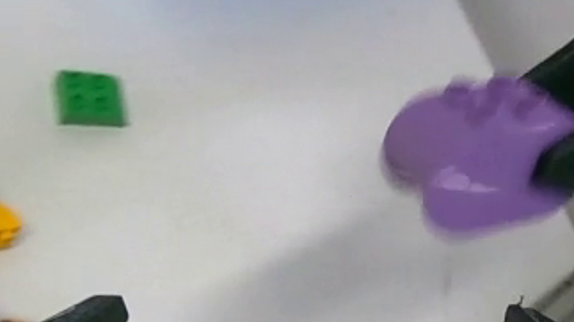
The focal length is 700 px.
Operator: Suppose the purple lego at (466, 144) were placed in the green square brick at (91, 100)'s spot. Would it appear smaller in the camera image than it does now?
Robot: Yes
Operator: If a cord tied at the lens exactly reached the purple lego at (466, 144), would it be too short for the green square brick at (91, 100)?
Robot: Yes
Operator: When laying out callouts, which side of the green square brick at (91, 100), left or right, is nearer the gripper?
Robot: Right
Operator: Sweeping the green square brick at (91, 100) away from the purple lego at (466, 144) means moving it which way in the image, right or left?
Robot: Left
